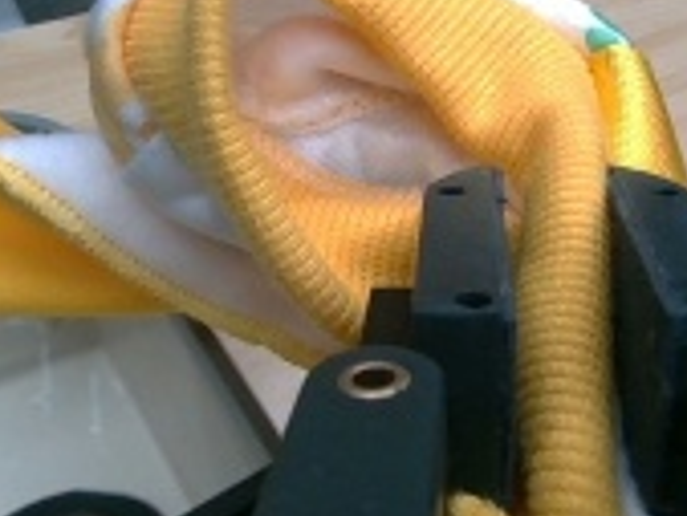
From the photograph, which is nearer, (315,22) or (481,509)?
(481,509)

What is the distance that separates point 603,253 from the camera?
95 millimetres

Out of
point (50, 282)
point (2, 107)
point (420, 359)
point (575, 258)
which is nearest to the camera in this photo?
point (420, 359)

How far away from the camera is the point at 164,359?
0.255 metres

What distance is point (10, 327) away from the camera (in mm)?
305

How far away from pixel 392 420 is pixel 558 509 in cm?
2.1

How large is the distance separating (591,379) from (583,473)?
0.40 inches

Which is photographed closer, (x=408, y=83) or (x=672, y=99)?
(x=408, y=83)

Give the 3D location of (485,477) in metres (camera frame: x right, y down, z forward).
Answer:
(0.013, 0.019, 0.078)

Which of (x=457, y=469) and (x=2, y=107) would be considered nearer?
(x=457, y=469)

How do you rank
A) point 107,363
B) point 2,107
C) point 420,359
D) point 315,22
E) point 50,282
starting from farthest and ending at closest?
1. point 2,107
2. point 107,363
3. point 50,282
4. point 315,22
5. point 420,359

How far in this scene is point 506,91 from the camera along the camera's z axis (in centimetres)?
12.0

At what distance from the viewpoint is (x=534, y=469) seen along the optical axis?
3.18 inches

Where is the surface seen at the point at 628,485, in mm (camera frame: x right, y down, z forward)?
(27, 21, 81)

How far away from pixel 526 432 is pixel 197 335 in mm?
150

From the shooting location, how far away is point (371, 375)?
0.074 meters

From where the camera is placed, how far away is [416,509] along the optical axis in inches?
2.29

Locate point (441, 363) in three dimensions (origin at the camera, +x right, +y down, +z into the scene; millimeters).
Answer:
(9, 9, 77)

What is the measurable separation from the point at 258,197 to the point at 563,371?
41 millimetres

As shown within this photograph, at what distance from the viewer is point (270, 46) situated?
125mm

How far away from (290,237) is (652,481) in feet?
0.159

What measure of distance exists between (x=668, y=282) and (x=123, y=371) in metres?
0.243

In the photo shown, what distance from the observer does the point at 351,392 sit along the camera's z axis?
7.1cm
